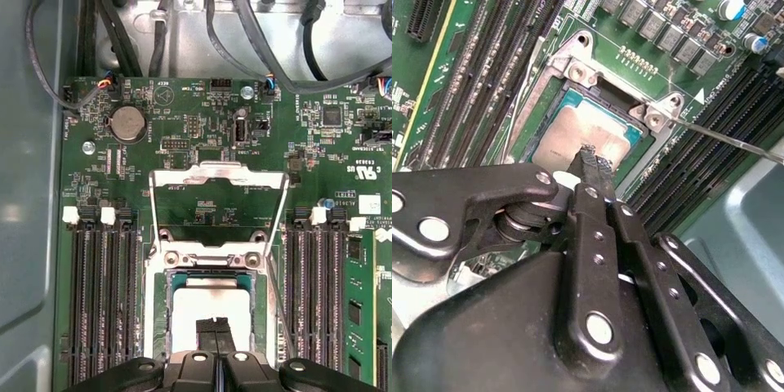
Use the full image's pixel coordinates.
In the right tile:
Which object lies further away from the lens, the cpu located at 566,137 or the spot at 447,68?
the cpu located at 566,137
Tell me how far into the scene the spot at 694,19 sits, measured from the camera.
14.9 cm
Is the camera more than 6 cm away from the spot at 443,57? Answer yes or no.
yes
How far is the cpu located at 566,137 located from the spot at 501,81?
4.2 cm
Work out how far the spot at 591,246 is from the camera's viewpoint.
8.5 cm
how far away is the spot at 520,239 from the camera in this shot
10.9 cm
